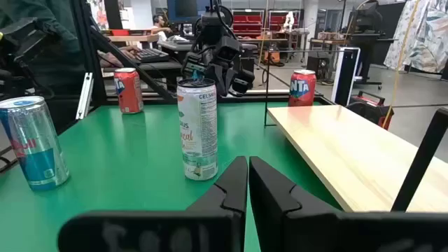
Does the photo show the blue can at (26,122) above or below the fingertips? The blue can at (26,122) appears above the fingertips in the photo.
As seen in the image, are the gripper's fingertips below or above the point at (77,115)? The gripper's fingertips appear below the point at (77,115) in the image.
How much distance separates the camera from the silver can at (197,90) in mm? It's roughly 308mm from the lens.
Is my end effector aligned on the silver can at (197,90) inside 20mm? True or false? False
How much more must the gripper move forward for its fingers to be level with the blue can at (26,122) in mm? Approx. 200mm.
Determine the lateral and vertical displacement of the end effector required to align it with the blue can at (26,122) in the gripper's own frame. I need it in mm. Go 291mm to the left and 48mm down.
